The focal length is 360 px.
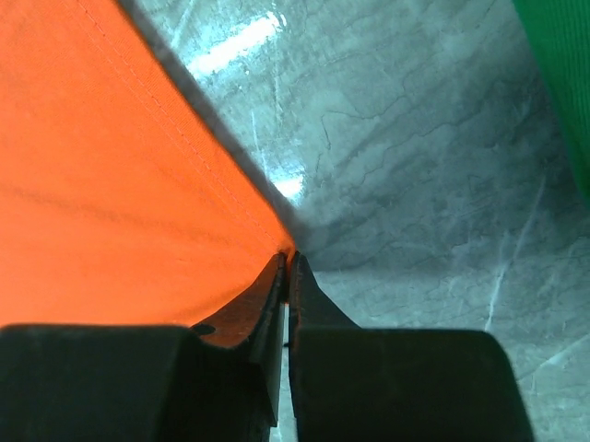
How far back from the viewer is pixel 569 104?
78 mm

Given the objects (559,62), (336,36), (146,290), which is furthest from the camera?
(146,290)

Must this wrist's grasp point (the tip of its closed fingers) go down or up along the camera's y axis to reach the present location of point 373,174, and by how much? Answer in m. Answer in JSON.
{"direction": "up", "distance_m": 0.034}

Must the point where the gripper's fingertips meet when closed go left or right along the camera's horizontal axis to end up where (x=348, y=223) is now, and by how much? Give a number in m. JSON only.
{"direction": "right", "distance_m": 0.023}

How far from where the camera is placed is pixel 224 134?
0.131 m

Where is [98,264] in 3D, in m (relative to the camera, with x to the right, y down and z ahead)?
(-0.100, 0.022, 0.176)

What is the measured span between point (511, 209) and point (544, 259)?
2.4cm

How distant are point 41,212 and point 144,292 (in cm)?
6.0

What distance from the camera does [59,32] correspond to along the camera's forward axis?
0.122m

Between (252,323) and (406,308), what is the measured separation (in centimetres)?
9.2

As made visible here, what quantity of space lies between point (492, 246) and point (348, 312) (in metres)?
0.065

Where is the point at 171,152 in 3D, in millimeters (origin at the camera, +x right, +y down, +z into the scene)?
(-49, -25, 136)

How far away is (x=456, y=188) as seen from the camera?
122 millimetres

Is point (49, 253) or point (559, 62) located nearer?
point (559, 62)

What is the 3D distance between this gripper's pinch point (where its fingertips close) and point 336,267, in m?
0.019

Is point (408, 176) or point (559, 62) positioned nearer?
point (559, 62)

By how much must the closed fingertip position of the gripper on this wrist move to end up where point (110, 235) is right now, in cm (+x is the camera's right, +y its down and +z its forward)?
(-8.2, -1.1, 1.4)

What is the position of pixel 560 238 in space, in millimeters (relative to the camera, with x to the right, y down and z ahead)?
(88, 6, 122)

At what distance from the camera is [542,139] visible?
108 millimetres

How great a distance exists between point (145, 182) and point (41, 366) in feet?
0.406

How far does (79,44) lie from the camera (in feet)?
0.403

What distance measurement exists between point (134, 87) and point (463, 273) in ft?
0.455

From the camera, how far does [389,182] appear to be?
0.126 m

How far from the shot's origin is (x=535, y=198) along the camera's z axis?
0.118 metres

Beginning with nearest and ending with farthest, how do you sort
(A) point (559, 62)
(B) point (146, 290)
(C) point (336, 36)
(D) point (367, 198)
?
1. (A) point (559, 62)
2. (C) point (336, 36)
3. (D) point (367, 198)
4. (B) point (146, 290)

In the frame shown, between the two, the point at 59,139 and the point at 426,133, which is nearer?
the point at 426,133

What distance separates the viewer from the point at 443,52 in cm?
10.3
